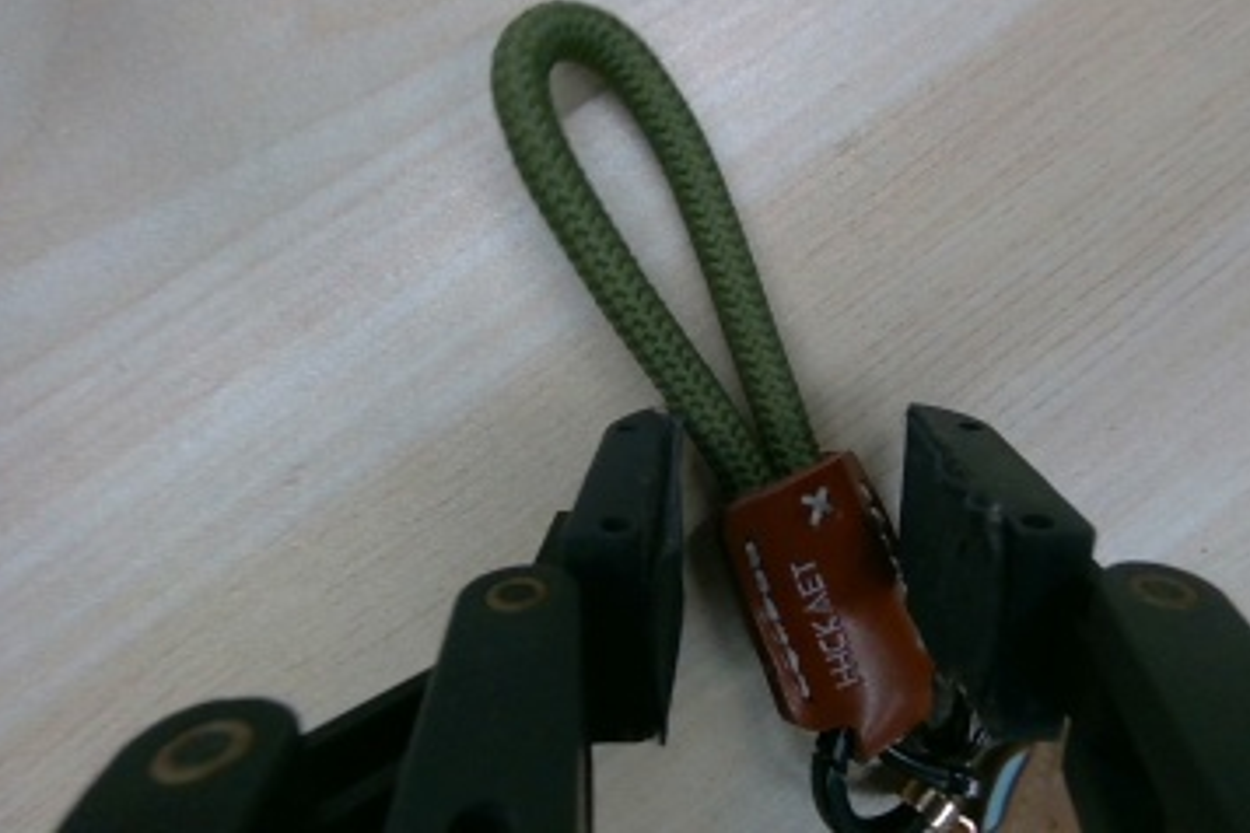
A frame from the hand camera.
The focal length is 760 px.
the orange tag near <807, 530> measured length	3.6cm.
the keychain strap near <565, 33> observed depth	9.9cm.
